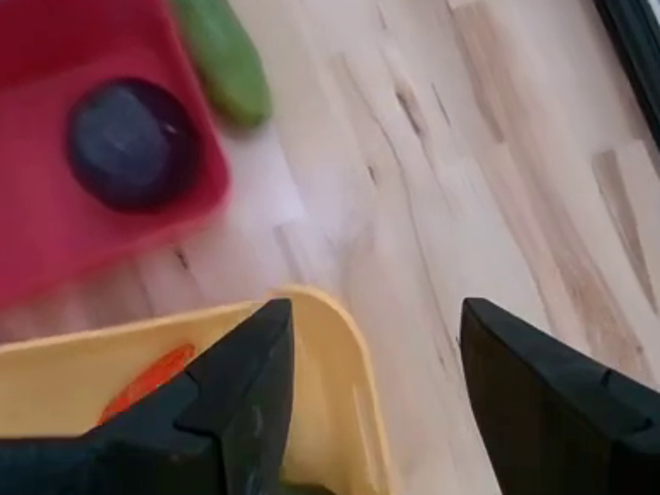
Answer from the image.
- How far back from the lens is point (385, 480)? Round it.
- Measured from the camera, point (385, 480) is 0.23 m away.
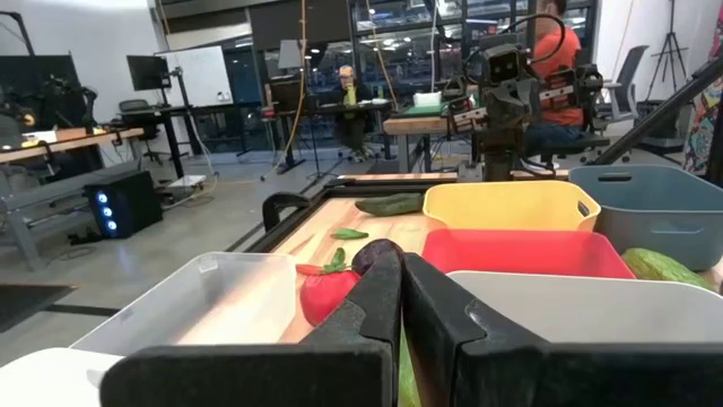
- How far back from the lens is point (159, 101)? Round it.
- Measured from the camera, point (159, 101) is 4.02 m away.
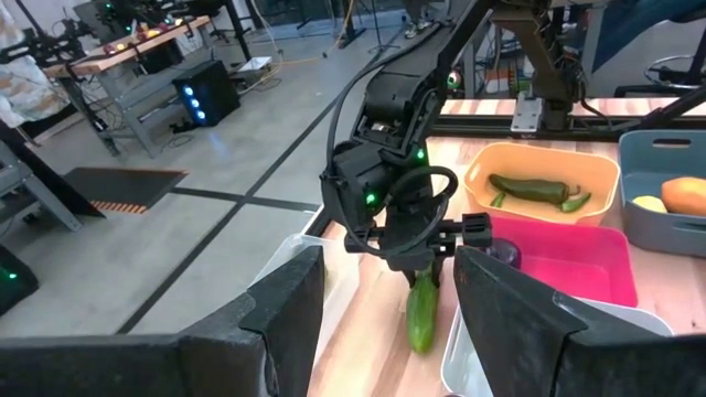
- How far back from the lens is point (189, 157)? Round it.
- Measured from the camera, point (189, 157) is 3.05 m away.
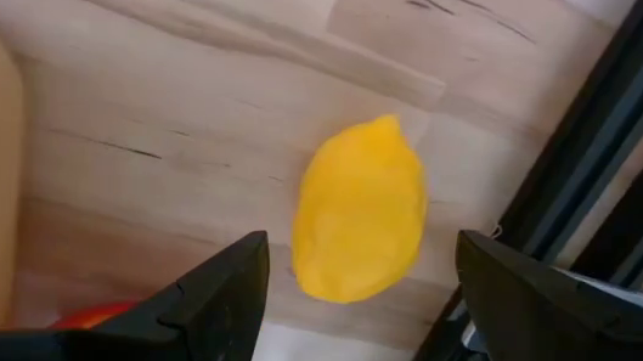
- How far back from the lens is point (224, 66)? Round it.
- Measured from the camera, point (224, 66) is 0.14 m away.
